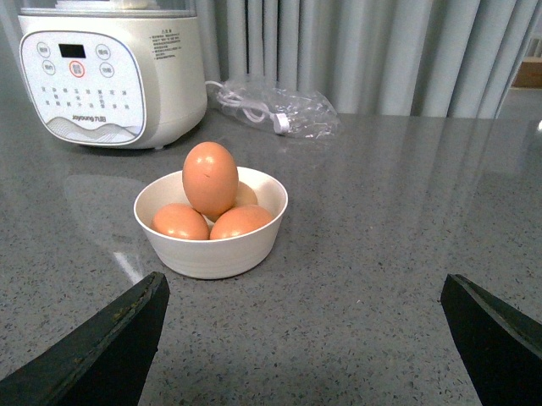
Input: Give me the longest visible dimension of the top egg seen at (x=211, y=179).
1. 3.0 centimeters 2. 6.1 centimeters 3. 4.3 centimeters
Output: 2. 6.1 centimeters
